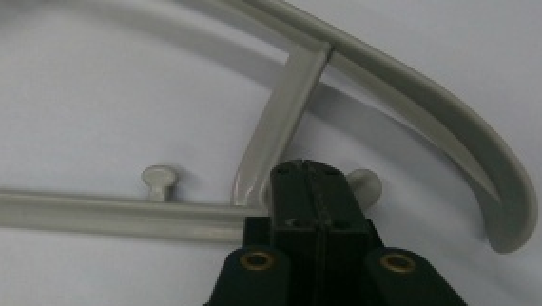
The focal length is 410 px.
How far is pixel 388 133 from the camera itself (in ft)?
0.42

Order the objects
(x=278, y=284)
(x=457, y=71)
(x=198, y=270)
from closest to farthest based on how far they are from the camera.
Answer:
(x=278, y=284), (x=198, y=270), (x=457, y=71)

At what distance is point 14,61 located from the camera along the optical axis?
0.459ft

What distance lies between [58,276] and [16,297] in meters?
0.01

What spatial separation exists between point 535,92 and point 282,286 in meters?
0.12

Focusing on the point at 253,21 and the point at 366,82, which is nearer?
the point at 366,82

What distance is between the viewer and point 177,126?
13.1 centimetres

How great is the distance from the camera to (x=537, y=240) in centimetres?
11.7

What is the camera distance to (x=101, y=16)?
0.481ft

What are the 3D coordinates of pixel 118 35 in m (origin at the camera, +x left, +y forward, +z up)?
(0.053, 0.144, 0.041)

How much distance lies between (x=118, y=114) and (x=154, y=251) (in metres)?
0.05

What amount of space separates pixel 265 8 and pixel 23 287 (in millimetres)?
104

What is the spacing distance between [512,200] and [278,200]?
74 mm

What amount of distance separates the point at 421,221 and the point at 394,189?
0.039 feet

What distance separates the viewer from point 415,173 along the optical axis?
124 millimetres

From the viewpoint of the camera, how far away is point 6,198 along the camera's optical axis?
121mm

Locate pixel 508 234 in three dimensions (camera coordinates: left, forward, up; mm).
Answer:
(-67, 117, -23)

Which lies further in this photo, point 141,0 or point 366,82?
point 141,0

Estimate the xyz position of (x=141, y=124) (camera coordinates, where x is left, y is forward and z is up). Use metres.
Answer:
(0.041, 0.131, 0.009)

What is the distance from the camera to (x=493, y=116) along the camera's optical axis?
0.430ft

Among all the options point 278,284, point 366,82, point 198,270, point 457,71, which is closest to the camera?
point 278,284

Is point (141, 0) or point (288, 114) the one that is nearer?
point (288, 114)

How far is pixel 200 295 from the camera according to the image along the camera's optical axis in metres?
0.09
